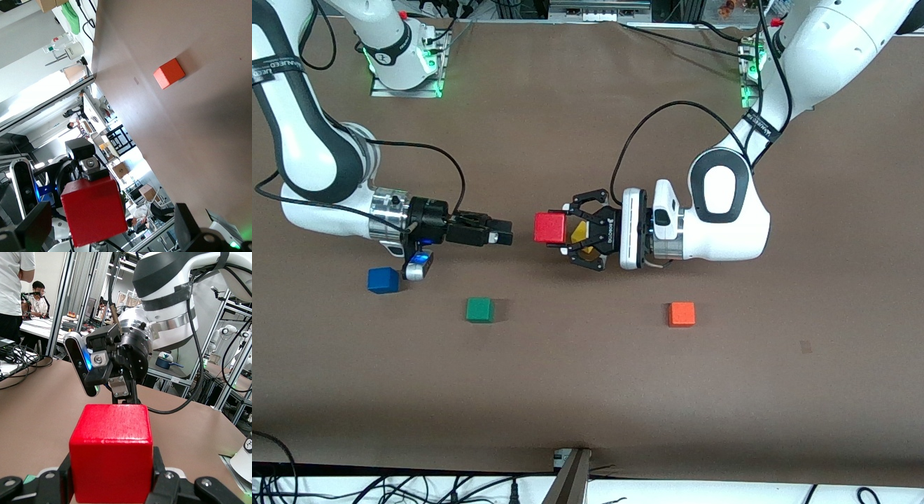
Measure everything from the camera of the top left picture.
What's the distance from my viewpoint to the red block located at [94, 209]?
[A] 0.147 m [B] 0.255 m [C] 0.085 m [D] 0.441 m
B
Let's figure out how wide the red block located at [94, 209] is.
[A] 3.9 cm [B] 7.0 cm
B
